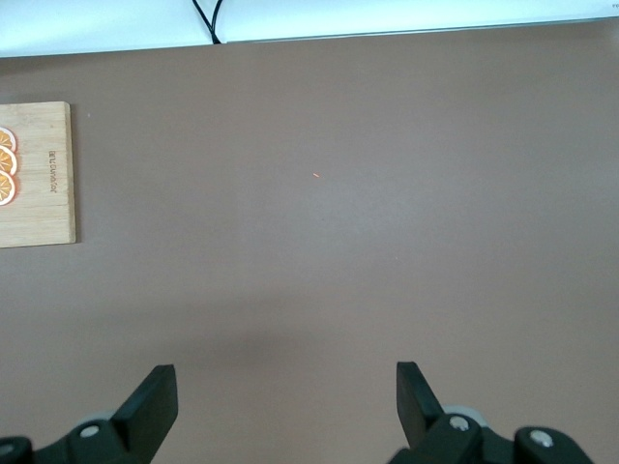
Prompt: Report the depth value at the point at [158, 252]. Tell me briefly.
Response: Measured from the camera, the point at [158, 252] is 0.630 m away.

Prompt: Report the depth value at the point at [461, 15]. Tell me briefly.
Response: Measured from the camera, the point at [461, 15] is 0.639 m away.

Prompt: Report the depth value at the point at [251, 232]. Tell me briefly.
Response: Measured from the camera, the point at [251, 232] is 0.633 m away.

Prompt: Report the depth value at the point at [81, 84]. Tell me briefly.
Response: Measured from the camera, the point at [81, 84] is 0.637 m away.

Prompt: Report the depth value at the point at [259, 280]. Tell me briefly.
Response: Measured from the camera, the point at [259, 280] is 0.630 m away.

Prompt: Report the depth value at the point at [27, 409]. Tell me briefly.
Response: Measured from the camera, the point at [27, 409] is 0.619 m away.

